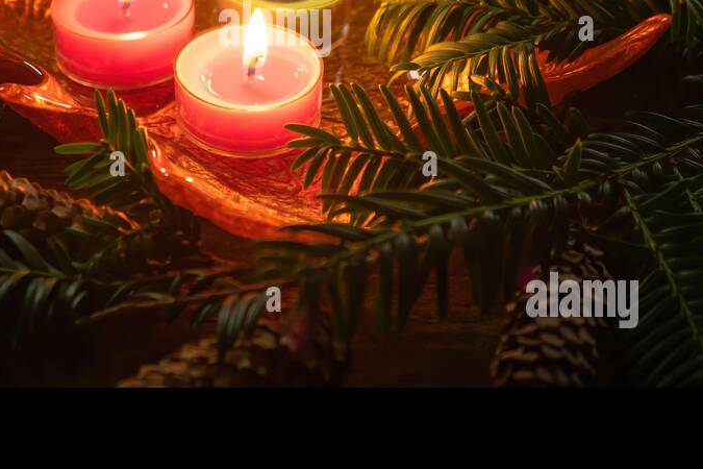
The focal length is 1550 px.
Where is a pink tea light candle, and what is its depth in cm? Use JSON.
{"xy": [248, 88], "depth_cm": 41.7}
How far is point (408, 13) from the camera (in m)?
0.414
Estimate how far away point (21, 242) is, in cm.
35.8
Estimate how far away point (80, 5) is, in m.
0.440
